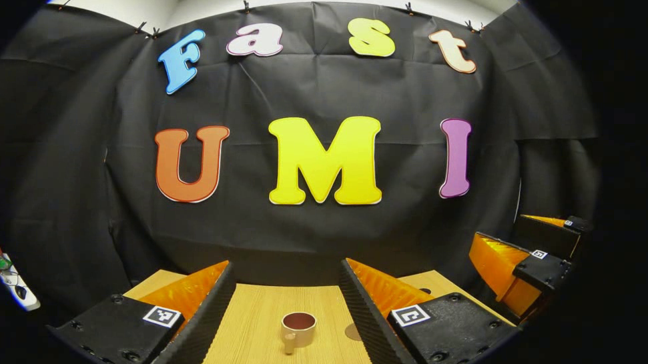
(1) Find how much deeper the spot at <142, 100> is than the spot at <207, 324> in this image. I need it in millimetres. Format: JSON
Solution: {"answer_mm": 469}
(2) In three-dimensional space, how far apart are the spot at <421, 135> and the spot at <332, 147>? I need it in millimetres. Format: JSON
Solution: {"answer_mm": 298}
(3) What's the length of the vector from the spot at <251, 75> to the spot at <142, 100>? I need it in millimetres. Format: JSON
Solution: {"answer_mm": 461}
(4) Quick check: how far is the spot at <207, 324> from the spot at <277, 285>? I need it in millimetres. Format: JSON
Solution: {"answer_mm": 608}
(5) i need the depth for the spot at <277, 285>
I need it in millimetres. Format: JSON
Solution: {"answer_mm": 598}
